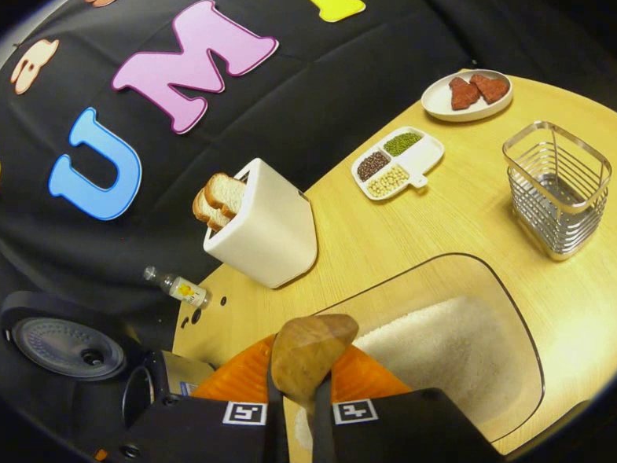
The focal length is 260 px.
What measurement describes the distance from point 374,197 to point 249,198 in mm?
197

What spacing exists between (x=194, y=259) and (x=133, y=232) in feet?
0.726

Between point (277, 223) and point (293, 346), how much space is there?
11.48 inches

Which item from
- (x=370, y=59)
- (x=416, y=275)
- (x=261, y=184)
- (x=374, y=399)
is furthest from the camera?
(x=370, y=59)

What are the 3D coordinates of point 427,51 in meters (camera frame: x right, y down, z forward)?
(0.381, -0.627, 0.530)

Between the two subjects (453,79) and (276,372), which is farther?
(453,79)

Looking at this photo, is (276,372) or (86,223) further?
(86,223)

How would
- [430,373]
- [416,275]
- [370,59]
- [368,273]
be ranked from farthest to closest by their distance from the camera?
[370,59]
[368,273]
[416,275]
[430,373]

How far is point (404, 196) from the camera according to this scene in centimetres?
36.7

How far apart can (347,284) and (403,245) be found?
0.099 m

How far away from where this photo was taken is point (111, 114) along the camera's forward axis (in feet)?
1.426

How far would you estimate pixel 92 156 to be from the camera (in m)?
0.475

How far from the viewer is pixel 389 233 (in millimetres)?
348

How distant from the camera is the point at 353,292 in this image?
0.332m

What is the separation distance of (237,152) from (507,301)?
0.630 meters

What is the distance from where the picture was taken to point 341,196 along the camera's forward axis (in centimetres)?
48.6

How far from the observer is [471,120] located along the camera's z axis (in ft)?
1.070

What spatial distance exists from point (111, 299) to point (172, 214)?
52.4 centimetres

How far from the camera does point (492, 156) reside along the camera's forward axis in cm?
27.5

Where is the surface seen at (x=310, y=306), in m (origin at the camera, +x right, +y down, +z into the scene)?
(0.004, 0.129, 0.372)

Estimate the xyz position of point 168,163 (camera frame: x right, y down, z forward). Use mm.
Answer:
(-359, -196, 563)

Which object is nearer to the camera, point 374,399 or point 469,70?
point 374,399

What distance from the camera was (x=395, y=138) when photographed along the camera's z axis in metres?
0.445
